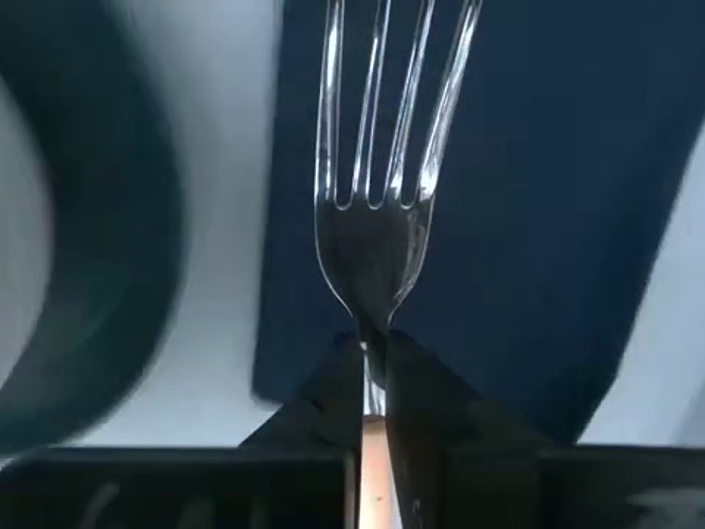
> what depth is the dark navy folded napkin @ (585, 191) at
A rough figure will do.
15 centimeters.
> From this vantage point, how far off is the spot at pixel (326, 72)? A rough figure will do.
Somewhere near 13 centimeters.
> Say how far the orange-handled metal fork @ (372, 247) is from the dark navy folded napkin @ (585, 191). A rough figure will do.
The distance is about 7 centimeters.
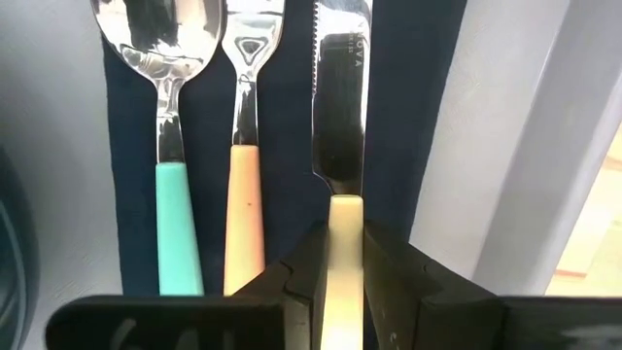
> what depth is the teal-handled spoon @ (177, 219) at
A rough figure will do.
11 centimeters.
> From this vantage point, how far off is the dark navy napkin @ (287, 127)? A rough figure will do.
Somewhere near 11 centimeters.
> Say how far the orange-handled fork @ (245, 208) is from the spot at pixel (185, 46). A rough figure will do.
The distance is about 6 centimeters.
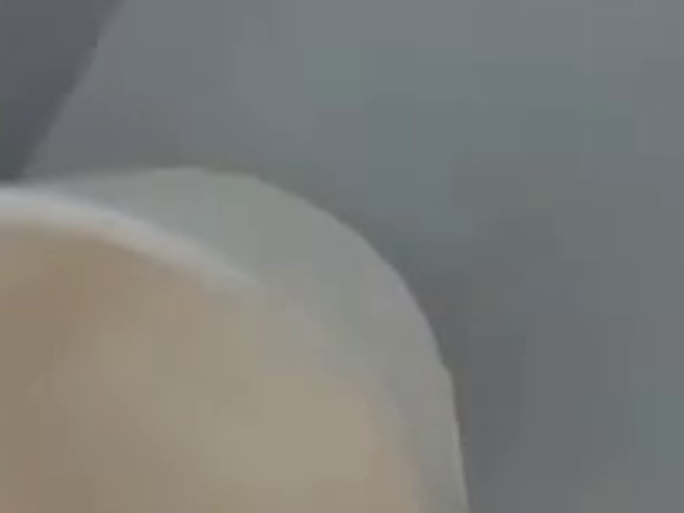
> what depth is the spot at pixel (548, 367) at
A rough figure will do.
20 centimeters.
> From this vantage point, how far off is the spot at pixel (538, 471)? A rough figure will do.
Somewhere near 20 centimeters.
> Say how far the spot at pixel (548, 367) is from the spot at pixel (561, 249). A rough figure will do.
The distance is about 2 centimeters.
